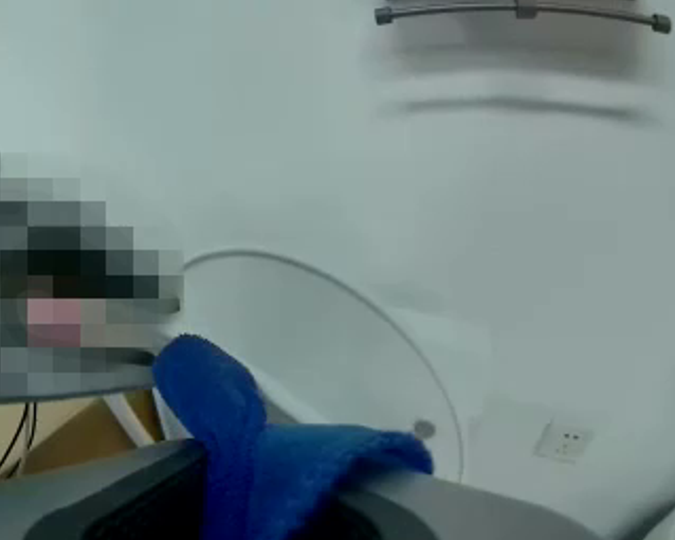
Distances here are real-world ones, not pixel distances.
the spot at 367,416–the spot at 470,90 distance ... 36.5 centimeters
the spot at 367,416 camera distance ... 22.5 centimeters
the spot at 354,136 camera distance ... 42.2 centimeters
